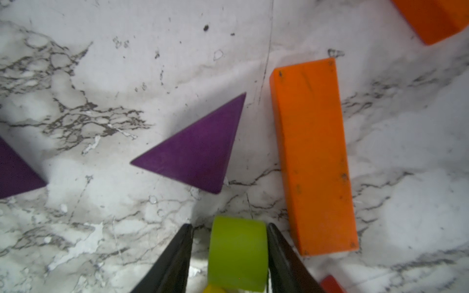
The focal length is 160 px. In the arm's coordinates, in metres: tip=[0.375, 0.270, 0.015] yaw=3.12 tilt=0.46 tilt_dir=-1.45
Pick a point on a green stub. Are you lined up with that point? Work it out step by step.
Green stub: pixel (238, 254)
Spot straight below the gripper: (230, 236)
Offset right in the picture ≈ 0.006 m
Offset up in the picture ≈ 0.002 m
Picture right, in the arm's axes = (cos(yaw), sin(yaw)) = (cos(3.12), sin(3.12)) = (-1.000, 0.022)
Picture up, in the arm's axes = (-sin(yaw), cos(yaw)) = (-0.022, -1.000)
Move = offset right × picture right + offset up × picture up = 0.006 × (-1.000, 0.022) + 0.002 × (-0.022, -1.000) = (-0.006, -0.002) m
Target = tip + move = (0.375, 0.270) + (-0.006, -0.002) = (0.369, 0.268) m
Length of the move = √((-0.006)² + (-0.002)²) = 0.006 m
Lined up (within 0.02 m)? 0.006 < 0.02, so yes
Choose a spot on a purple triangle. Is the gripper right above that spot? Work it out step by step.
Purple triangle: pixel (197, 149)
Spot straight below the gripper: (230, 236)
Offset right in the picture ≈ -0.011 m
Offset up in the picture ≈ 0.049 m
Picture right, in the arm's axes = (cos(yaw), sin(yaw)) = (cos(3.12), sin(3.12)) = (-1.000, 0.022)
Picture up, in the arm's axes = (-sin(yaw), cos(yaw)) = (-0.022, -1.000)
Move = offset right × picture right + offset up × picture up = -0.011 × (-1.000, 0.022) + 0.049 × (-0.022, -1.000) = (0.010, -0.049) m
Target = tip + move = (0.375, 0.270) + (0.010, -0.049) = (0.385, 0.221) m
Length of the move = √(0.010² + (-0.049)²) = 0.050 m
Lined up (within 0.02 m)? 0.050 ≥ 0.02, so no
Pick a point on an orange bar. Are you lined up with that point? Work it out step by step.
Orange bar: pixel (314, 157)
Spot straight below the gripper: (230, 236)
Offset right in the picture ≈ 0.041 m
Offset up in the picture ≈ 0.045 m
Picture right, in the arm's axes = (cos(yaw), sin(yaw)) = (cos(3.12), sin(3.12)) = (-1.000, 0.022)
Picture up, in the arm's axes = (-sin(yaw), cos(yaw)) = (-0.022, -1.000)
Move = offset right × picture right + offset up × picture up = 0.041 × (-1.000, 0.022) + 0.045 × (-0.022, -1.000) = (-0.042, -0.044) m
Target = tip + move = (0.375, 0.270) + (-0.042, -0.044) = (0.333, 0.226) m
Length of the move = √((-0.042)² + (-0.044)²) = 0.061 m
Lined up (within 0.02 m)? 0.061 ≥ 0.02, so no
